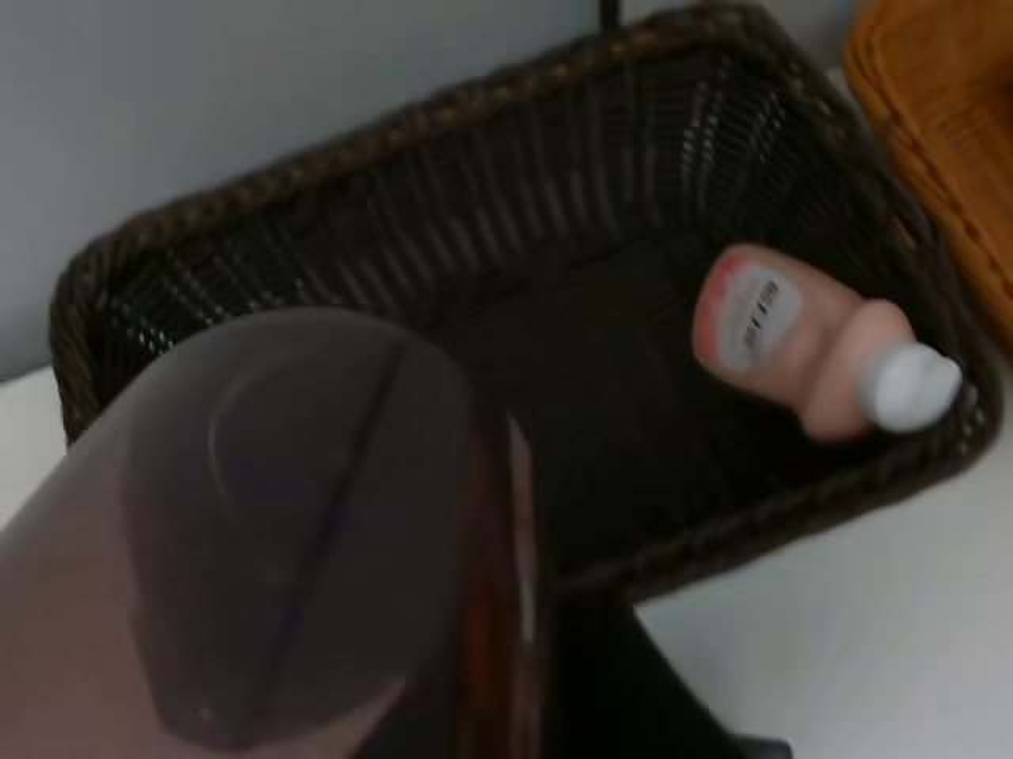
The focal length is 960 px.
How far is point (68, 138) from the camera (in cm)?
37.3
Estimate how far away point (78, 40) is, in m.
0.338
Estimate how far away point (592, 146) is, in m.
0.397
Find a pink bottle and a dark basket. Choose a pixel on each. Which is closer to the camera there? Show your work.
Pink bottle: at (789, 336), depth ≈ 34.5 cm
Dark basket: at (535, 217), depth ≈ 41.6 cm
Compare the depths: 34.5 < 41.6
Closer: pink bottle
